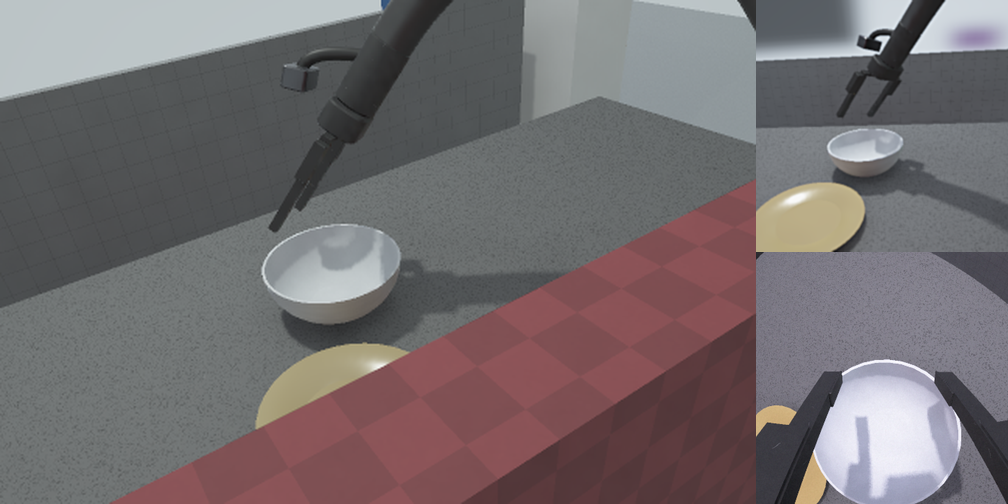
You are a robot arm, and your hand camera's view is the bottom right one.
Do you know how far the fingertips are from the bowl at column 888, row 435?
12.1 cm

